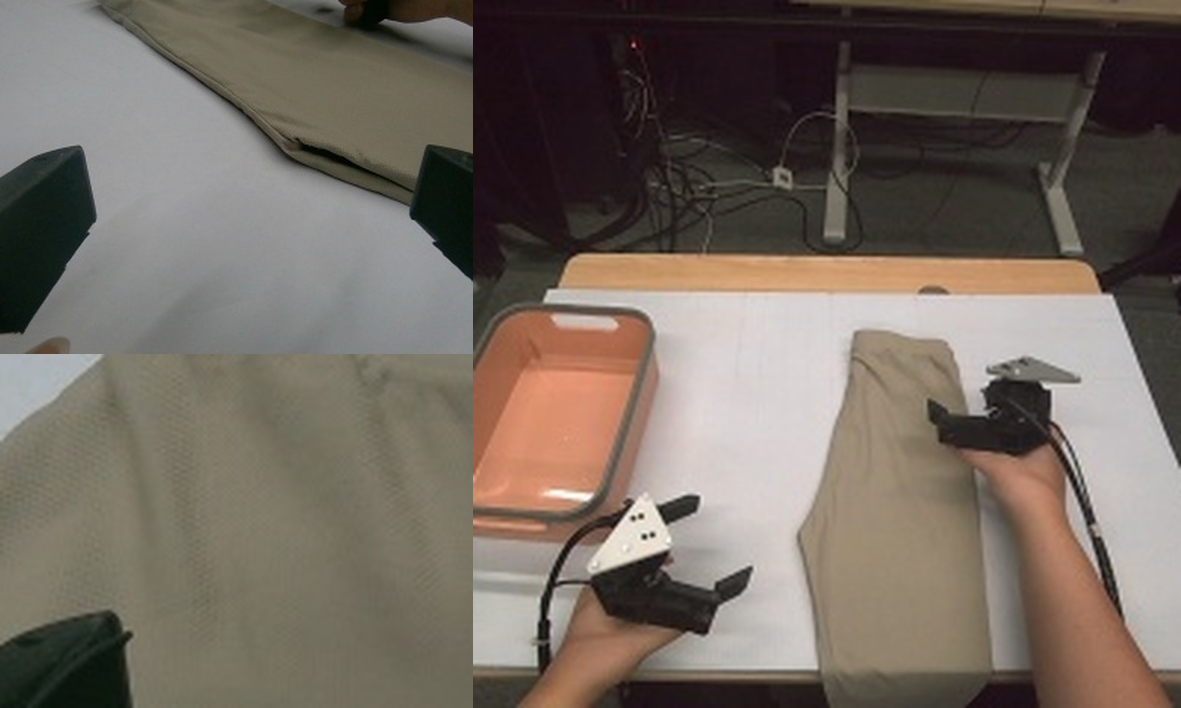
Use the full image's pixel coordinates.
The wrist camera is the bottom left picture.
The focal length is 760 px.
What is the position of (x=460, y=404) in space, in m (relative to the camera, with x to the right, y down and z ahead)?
(0.045, -0.026, 0.150)

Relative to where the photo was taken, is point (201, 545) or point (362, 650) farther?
point (201, 545)

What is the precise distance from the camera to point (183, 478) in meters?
0.170

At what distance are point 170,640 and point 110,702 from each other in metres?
0.067

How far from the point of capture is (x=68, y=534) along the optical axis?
0.582 ft

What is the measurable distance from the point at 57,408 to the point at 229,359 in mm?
42

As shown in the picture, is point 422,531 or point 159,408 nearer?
point 422,531

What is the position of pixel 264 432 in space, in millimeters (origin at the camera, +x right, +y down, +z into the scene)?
(7, -20, 165)

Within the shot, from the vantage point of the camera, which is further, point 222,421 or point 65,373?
point 65,373

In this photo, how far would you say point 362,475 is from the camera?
0.152 metres

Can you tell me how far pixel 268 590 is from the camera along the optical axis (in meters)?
0.154

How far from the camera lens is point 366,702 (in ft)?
0.446

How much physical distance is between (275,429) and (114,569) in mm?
45

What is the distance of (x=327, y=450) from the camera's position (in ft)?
0.513

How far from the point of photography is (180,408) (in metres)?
0.175

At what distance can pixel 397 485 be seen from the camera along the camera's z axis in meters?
0.149

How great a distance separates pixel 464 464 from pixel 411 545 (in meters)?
0.019
